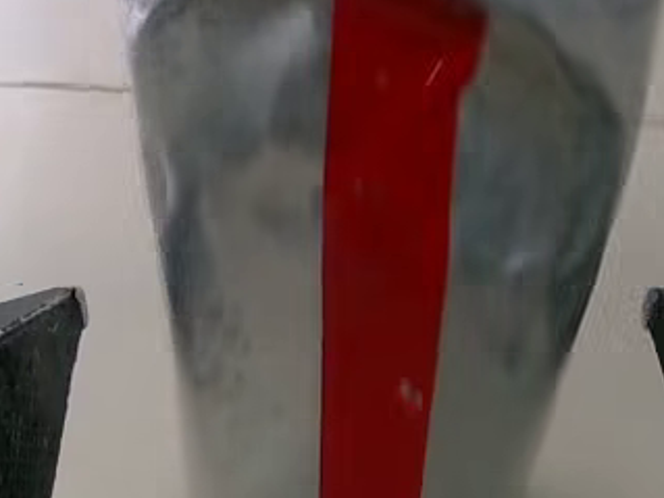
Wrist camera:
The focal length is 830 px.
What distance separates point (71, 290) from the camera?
9.1cm.
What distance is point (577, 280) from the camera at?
8.1cm.
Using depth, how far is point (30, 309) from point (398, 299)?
3.8cm.
